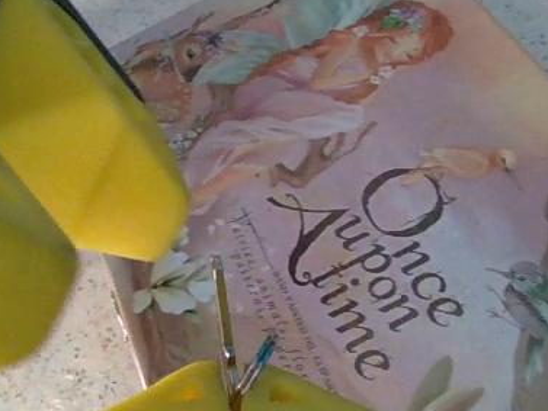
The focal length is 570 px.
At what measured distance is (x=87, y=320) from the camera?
303 millimetres

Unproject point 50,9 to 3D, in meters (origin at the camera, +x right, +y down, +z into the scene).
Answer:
(-0.047, -0.041, 0.114)

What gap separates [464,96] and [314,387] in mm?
159

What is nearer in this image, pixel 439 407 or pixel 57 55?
pixel 57 55

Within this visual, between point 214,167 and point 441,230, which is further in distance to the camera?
point 214,167

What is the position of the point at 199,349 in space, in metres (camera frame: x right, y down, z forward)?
(-0.026, 0.049, 0.196)

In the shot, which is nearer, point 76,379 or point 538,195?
point 538,195

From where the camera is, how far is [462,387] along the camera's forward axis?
175 mm

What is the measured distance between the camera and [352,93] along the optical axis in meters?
0.224

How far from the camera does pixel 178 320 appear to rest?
0.664 feet

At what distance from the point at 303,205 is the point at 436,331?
6.3 centimetres

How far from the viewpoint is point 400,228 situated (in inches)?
7.85

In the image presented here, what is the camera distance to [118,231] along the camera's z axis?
0.113 m

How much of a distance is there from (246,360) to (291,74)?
11.5 cm

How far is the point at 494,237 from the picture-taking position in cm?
19.1

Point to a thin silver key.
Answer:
[226, 315]

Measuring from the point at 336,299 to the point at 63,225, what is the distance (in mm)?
106

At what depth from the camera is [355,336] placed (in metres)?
0.188
